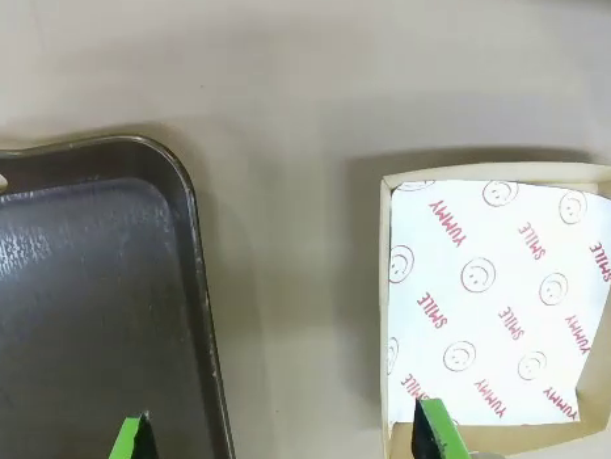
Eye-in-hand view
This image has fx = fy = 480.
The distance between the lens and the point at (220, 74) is 0.203 m.
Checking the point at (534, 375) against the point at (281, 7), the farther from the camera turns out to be the point at (534, 375).
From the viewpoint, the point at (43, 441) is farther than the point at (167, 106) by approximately 0.037 m.
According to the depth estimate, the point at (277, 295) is 0.224 m from the camera.
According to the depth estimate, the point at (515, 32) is 0.197 m from the camera.
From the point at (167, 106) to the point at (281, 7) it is 0.068 m.
